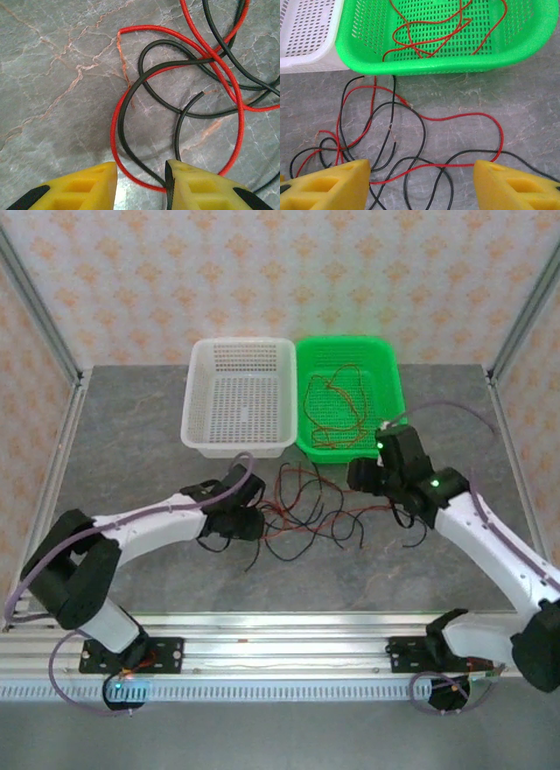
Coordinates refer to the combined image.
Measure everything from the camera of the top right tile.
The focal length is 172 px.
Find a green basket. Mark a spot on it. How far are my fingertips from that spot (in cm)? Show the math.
Where the fingertips would meet: at (422, 167), depth ≈ 9.3 cm
Green basket: at (455, 65), depth ≈ 18.4 cm
Forward = object depth − fingertip depth = 18.4 − 9.3 = 9.1 cm
Right of the fingertips ≈ 3.6 cm
Down from the fingertips ≈ -7.6 cm
Total distance = √(forward² + right² + down²) = √(9.1² + 3.6² + (-7.6)²) = 12.4 cm
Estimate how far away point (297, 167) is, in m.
0.305
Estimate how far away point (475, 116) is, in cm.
25.8
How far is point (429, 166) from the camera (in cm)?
24.3
